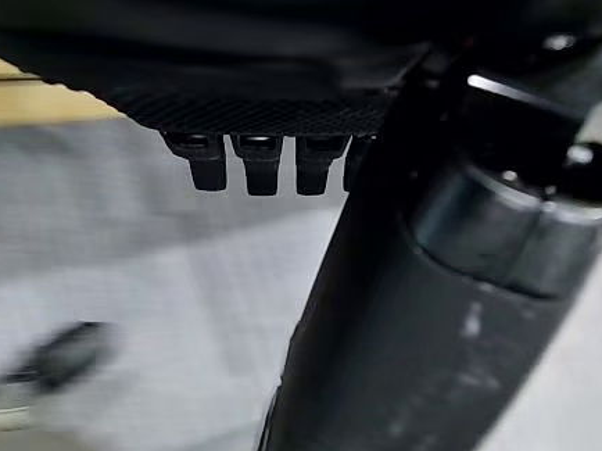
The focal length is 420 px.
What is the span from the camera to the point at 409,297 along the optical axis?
5.3cm

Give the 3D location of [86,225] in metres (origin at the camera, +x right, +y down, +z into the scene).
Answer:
(-0.328, 0.001, 0.643)

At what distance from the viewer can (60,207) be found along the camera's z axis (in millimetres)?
632

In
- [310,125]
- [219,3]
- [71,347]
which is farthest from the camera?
[71,347]

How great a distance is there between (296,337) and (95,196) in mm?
667

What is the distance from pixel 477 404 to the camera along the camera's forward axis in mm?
59

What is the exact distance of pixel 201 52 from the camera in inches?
2.14

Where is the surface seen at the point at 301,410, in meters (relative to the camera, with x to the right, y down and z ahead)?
(0.000, 0.029, 0.066)

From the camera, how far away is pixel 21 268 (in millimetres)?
596

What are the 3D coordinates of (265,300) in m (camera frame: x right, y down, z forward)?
(-0.063, 0.137, 0.758)

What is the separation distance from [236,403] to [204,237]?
11.24 inches

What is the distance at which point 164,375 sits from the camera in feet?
2.14

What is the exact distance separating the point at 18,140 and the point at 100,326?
0.979 feet

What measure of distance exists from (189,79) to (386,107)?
0.03 m

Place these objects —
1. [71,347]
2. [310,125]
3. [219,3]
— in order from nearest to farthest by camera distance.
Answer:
[219,3] < [310,125] < [71,347]

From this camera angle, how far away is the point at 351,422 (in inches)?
2.42

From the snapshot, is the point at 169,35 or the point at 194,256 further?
the point at 194,256

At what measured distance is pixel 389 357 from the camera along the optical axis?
0.184ft

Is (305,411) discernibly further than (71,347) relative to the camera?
No

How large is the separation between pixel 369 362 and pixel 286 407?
0.02 m

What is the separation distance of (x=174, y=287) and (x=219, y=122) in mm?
643

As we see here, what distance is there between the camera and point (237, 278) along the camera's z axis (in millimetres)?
741

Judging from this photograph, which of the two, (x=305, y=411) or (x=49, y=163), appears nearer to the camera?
(x=305, y=411)
